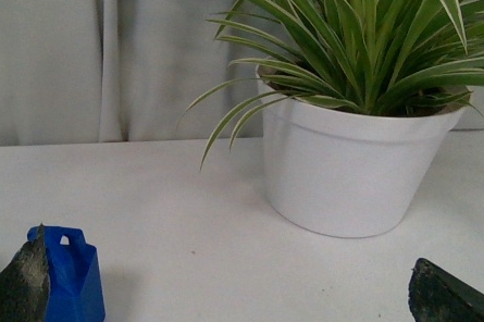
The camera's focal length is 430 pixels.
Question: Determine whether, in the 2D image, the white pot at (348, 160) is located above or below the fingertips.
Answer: above

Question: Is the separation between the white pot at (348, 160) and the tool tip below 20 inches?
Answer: yep

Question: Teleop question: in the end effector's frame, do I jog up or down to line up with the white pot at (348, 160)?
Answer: down

